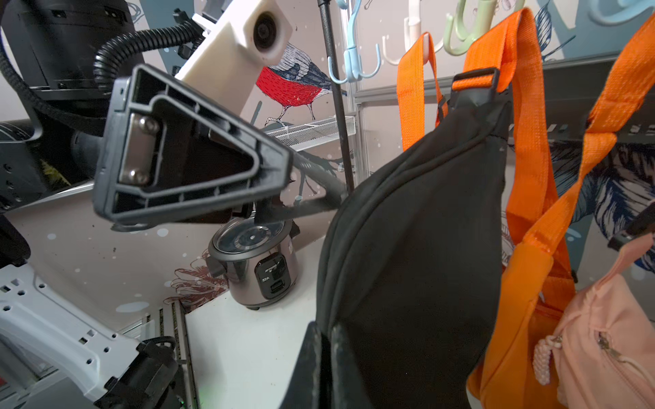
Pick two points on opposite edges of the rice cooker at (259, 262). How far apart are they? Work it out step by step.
Actual size: about 19.9 cm
Opposite edges: (210, 269), (296, 258)
Size in the image = sqrt((296 - 210)^2 + (269 - 258)^2) = 87 px
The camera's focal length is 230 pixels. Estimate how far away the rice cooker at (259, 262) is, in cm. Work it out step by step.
Depth = focal length * actual size / size in the image = 230 * 19.9 / 87 = 52.6 cm
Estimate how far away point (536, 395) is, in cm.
29.8
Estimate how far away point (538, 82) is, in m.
0.214
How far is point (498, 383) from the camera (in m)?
0.257
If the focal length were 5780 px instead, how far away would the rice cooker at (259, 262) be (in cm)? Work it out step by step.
Depth = focal length * actual size / size in the image = 5780 * 19.9 / 87 = 1322.1 cm
